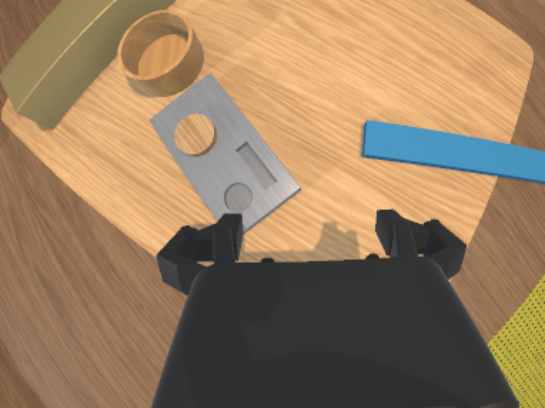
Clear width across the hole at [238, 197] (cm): 2.0 cm
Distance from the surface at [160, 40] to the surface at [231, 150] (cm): 13.3 cm
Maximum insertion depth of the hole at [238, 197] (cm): 0.7 cm
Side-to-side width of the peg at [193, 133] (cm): 3.0 cm
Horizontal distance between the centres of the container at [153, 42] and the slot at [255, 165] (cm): 12.6 cm
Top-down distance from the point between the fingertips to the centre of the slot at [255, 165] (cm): 5.4 cm
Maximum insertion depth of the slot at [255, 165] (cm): 0.7 cm
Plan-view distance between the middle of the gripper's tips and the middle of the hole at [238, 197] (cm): 5.1 cm
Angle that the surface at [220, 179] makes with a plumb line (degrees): 89°
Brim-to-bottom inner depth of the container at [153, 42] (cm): 3.3 cm
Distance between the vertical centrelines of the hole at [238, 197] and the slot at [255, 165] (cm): 2.6 cm
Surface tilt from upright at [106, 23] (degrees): 0°
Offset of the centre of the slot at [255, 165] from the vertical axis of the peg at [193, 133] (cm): 4.9 cm
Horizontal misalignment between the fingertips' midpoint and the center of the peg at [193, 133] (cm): 10.1 cm
